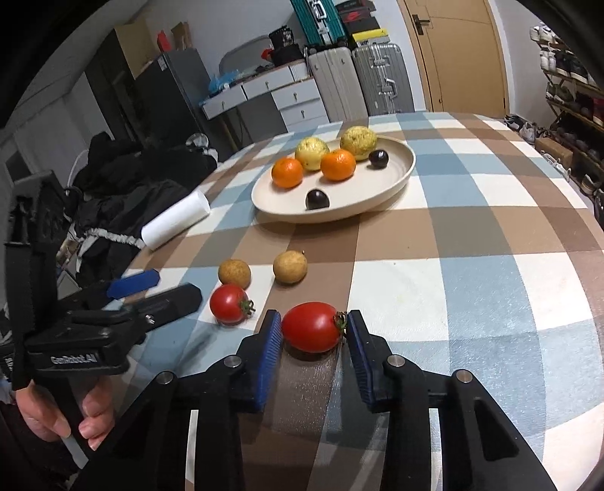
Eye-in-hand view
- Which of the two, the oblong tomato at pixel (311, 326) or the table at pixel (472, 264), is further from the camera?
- the table
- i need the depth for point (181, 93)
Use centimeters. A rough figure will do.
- 136cm
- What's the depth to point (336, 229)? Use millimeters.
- 224mm
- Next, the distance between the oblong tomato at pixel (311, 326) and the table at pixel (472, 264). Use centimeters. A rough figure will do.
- 13cm
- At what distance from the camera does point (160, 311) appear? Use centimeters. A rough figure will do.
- 10cm
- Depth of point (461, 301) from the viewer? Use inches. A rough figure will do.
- 5in
